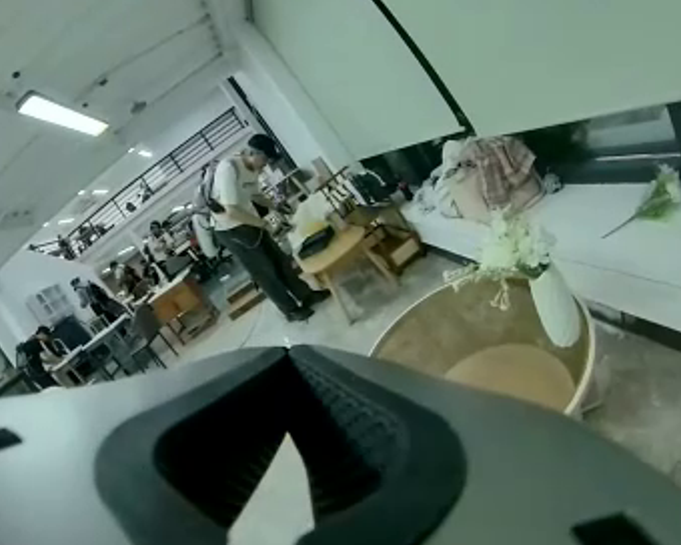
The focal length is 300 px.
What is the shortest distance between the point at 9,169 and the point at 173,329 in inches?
112.57

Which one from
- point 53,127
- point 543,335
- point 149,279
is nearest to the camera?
point 543,335

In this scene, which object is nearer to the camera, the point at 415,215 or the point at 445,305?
the point at 445,305

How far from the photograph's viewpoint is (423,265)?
7.146 feet

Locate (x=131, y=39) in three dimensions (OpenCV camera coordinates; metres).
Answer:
(-1.801, -1.967, 1.716)

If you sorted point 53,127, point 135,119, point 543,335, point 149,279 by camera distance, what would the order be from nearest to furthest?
point 543,335, point 53,127, point 135,119, point 149,279

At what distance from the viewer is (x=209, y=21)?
2.233 m

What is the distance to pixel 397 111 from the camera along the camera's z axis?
62.24 inches

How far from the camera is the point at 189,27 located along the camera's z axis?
2119 millimetres

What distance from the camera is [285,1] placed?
4.969 feet

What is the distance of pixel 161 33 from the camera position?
6.299 ft

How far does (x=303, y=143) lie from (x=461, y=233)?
2.394 m

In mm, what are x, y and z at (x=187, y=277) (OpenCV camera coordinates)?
(-2032, 133, 3780)

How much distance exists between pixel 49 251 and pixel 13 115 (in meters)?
3.306

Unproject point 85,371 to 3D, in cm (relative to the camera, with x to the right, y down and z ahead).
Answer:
(-399.1, 185.8, 394.8)

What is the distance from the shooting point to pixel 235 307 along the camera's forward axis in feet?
12.120

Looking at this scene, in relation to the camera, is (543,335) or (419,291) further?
(419,291)

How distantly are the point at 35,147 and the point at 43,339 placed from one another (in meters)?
3.199

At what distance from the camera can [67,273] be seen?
3.837 m

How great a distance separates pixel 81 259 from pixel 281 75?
4.315 meters

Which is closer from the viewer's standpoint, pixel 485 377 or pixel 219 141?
pixel 485 377

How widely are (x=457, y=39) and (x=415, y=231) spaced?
1.443m

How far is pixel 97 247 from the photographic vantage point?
150.61 inches
